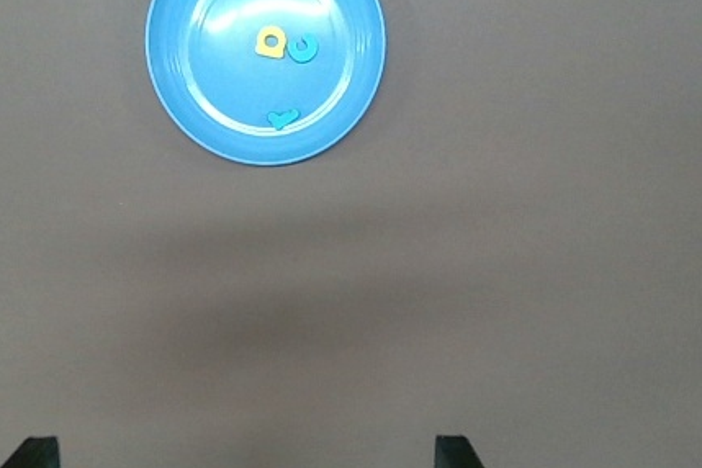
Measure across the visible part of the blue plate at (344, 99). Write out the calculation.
True span ≈ 20.0 cm
Edge pixels: (144, 42), (387, 42)
Span in the image = 387 − 144 = 243 px
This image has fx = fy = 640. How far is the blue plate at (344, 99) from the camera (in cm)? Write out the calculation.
Distance = focal length × true span / span in the image = 640 × 20.0 / 243 = 52.7 cm
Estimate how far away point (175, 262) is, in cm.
58.1
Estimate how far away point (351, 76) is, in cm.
53.8
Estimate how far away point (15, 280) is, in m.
0.585
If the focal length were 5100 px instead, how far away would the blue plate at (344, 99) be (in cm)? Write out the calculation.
Distance = focal length × true span / span in the image = 5100 × 20.0 / 243 = 419.8 cm
